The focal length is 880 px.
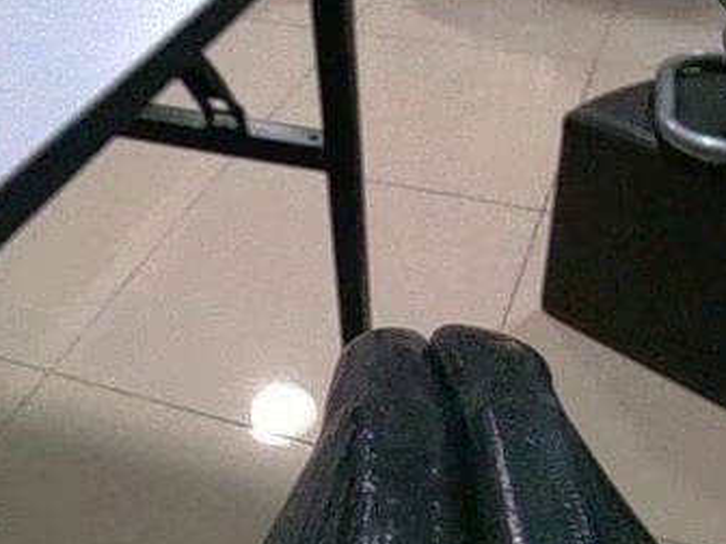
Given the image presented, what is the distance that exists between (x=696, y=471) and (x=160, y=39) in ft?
2.784

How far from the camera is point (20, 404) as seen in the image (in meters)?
1.044

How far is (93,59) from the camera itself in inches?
11.23

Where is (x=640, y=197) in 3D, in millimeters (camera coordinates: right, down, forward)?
(302, -81, 965)

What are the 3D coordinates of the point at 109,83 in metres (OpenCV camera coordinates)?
(-0.078, -0.058, 0.274)

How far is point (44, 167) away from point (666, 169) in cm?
79.4

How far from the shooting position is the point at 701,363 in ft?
3.358

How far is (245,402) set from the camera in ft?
3.419

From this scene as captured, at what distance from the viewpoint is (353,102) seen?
2.138 feet

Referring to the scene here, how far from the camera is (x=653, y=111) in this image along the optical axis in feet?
3.089

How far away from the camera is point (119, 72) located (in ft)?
0.914

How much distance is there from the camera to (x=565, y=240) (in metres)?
1.072

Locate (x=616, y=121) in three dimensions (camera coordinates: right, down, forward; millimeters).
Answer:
(273, -161, 954)

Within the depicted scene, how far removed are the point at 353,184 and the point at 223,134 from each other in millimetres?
107

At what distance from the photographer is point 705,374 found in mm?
1027
